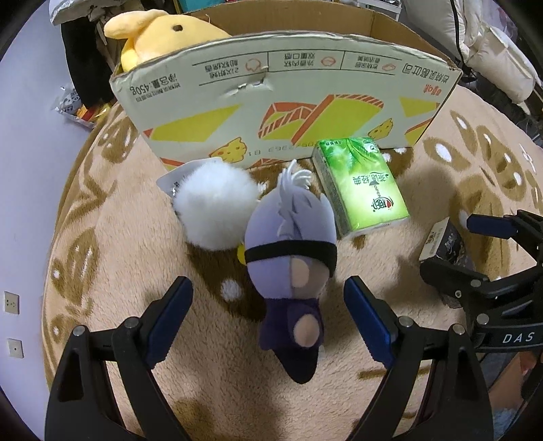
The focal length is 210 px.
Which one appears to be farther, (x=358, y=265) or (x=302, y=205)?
(x=358, y=265)

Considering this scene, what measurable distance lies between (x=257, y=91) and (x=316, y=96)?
3.7 cm

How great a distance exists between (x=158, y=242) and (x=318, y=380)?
16.2 cm

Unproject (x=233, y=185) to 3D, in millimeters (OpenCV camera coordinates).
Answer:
(-21, -22, 122)

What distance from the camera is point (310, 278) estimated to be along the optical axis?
0.09 m

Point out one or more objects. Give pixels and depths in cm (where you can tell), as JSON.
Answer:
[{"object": "yellow plush toy", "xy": [163, 34]}, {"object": "white fluffy pompom", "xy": [217, 203], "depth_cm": 11.6}, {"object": "printed cardboard box", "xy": [288, 101], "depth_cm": 10.9}, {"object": "plush doll", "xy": [291, 244], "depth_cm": 8.9}]

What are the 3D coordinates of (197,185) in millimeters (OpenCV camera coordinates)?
(-42, -21, 118)

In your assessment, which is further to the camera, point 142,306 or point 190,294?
point 142,306

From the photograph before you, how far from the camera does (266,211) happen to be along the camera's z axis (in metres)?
0.10

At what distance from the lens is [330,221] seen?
98 mm

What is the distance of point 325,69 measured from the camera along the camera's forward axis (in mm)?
88

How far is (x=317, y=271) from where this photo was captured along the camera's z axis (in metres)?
0.09

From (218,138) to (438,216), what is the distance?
0.20 meters

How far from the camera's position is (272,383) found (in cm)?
11.5

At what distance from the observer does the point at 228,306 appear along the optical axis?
136 millimetres

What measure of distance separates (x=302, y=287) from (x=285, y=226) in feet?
0.09

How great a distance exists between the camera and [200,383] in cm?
11.4

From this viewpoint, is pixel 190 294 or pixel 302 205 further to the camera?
pixel 190 294
